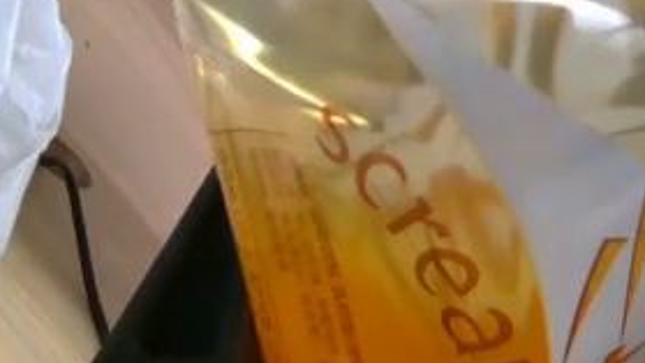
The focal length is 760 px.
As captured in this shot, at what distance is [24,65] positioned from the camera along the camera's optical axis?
0.876 ft

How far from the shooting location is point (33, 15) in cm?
27.6

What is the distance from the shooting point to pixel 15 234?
0.33 meters

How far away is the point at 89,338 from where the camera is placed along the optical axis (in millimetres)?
322

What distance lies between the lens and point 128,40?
45.8cm

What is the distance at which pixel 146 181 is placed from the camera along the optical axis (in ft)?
1.50

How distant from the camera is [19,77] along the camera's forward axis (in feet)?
0.87

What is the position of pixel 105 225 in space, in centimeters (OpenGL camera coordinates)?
(-11.3, -2.3, -40.9)

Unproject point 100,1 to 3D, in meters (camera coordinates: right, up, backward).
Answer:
(-0.131, 0.108, -0.459)

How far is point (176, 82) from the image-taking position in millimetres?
455

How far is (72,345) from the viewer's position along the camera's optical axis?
0.31m
